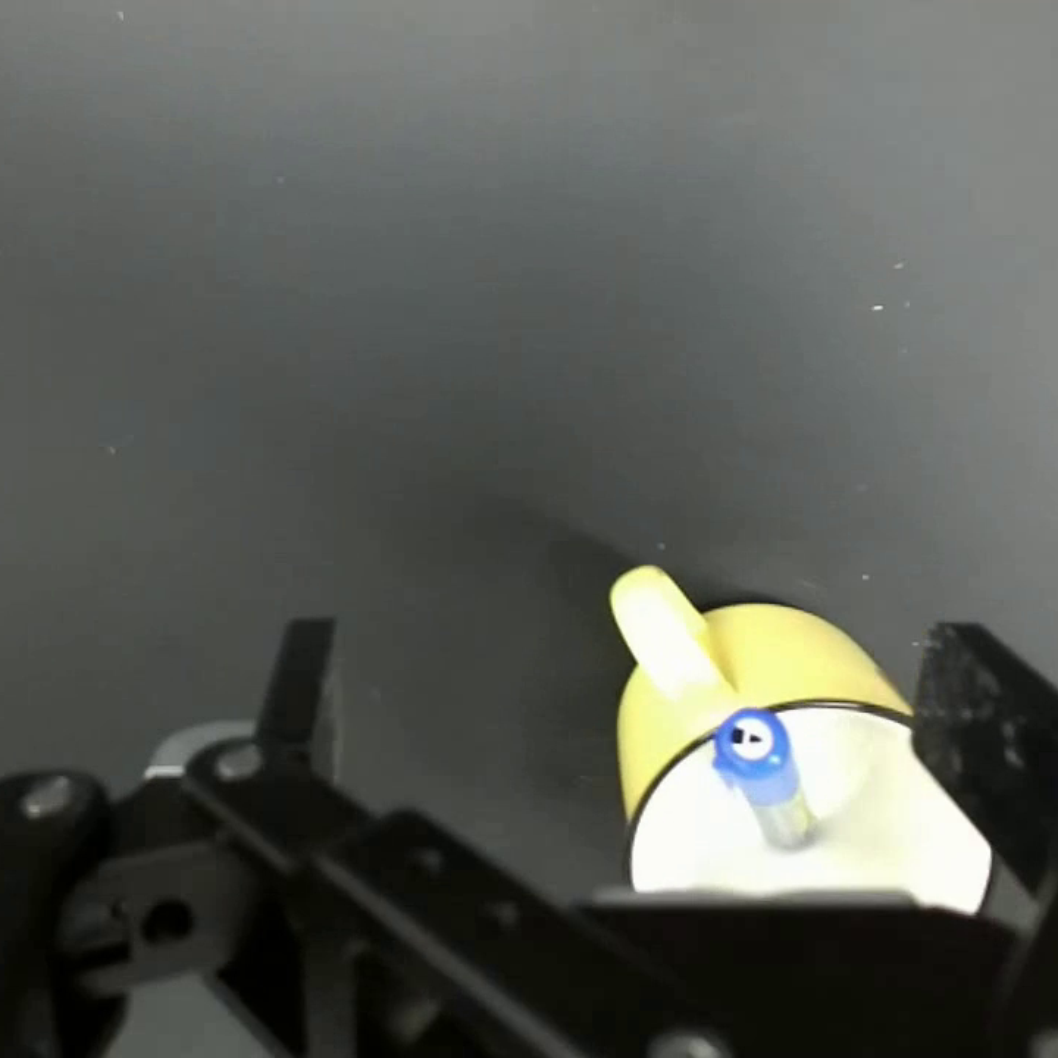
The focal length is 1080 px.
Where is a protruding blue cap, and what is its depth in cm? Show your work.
Pixel: (757, 769)
Edge pixels: (716, 767), (791, 749)
Size in pixels = √((791 - 716)² + (767 - 749)²) = 77 px
Physical size ≈ 1.7 cm
Distance = focal length × physical size / size in pixels = 1080 × 1.7 / 77 = 23.8 cm
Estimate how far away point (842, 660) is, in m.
0.31
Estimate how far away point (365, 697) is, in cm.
37.5
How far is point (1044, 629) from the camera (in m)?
0.35
